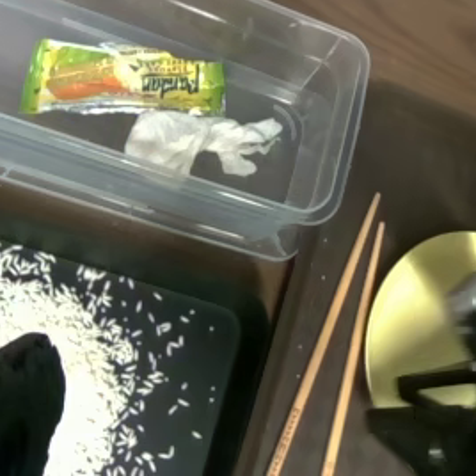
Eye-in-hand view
- How far is the snack wrapper from where the picture was taken? Tell me briefly.
- Close to 41.0 cm.
- Please, the length of the snack wrapper? Tell me briefly.
- Maybe 13.2 cm.
